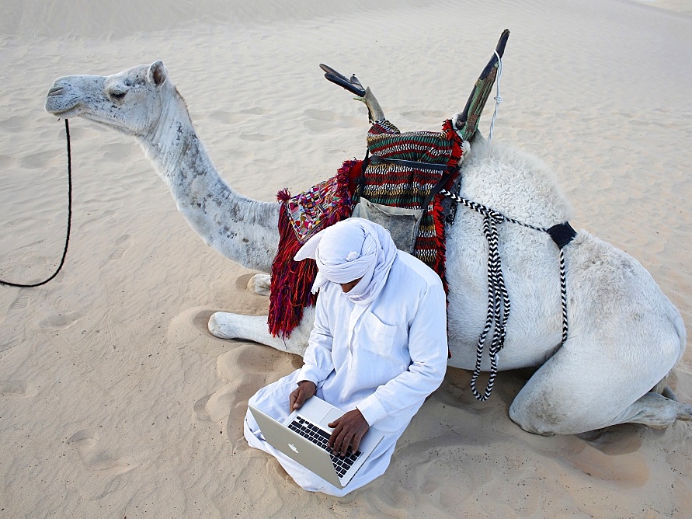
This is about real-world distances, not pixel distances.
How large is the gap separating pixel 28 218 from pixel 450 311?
4.44 m

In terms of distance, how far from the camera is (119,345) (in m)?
3.72

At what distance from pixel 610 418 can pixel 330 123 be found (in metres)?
6.31

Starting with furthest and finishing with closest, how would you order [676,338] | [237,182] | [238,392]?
[237,182] > [238,392] > [676,338]

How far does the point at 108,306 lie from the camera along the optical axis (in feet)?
13.4

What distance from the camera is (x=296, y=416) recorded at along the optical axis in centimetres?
252

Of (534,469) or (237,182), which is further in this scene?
(237,182)

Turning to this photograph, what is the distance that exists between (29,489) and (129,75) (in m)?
2.33

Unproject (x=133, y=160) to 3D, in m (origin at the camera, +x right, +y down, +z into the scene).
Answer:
(-2.64, -1.23, 6.64)

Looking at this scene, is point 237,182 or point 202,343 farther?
point 237,182

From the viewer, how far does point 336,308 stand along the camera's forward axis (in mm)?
2624

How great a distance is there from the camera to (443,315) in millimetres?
2430

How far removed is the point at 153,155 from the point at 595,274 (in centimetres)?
264

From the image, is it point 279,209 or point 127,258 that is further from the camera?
point 127,258

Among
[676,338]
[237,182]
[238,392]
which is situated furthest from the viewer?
[237,182]

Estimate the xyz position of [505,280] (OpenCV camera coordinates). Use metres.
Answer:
(0.84, 0.11, 2.78)

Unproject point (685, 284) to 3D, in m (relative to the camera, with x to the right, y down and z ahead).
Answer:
(2.90, 0.22, 4.50)

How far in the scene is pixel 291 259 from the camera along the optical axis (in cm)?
309

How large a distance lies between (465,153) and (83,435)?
271 cm

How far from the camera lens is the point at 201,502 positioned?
2.68 meters

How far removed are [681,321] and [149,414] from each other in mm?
3051

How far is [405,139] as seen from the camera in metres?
2.98

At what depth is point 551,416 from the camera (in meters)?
2.84
